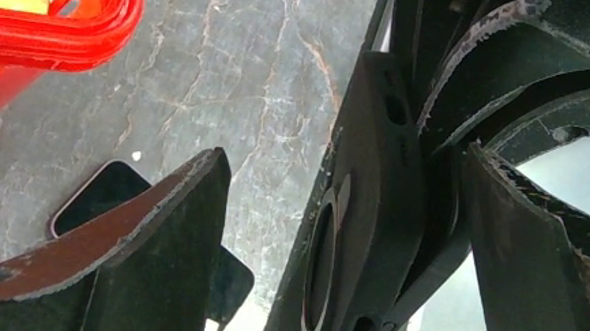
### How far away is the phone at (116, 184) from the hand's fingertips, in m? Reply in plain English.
roughly 0.326m

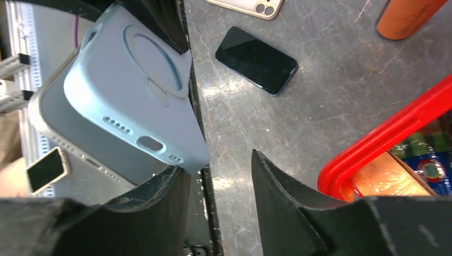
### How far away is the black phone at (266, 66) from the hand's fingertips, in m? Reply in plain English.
roughly 0.288m

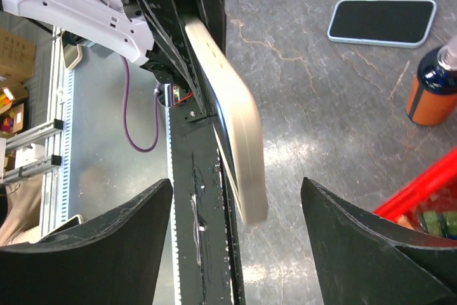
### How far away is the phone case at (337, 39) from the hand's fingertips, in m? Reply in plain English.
roughly 0.430m

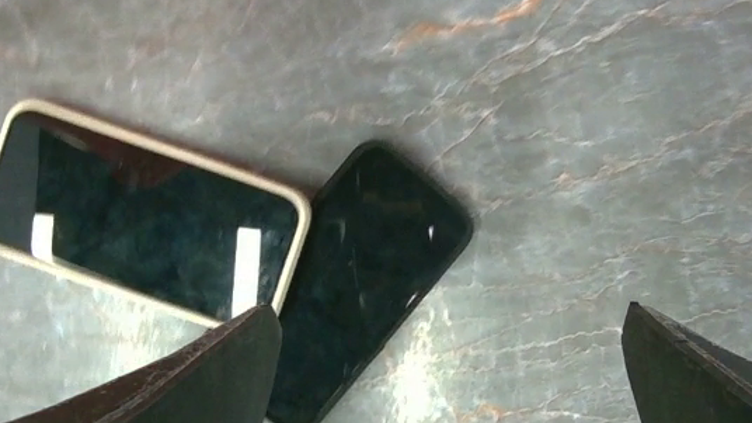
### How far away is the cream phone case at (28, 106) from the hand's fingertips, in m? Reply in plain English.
roughly 0.261m

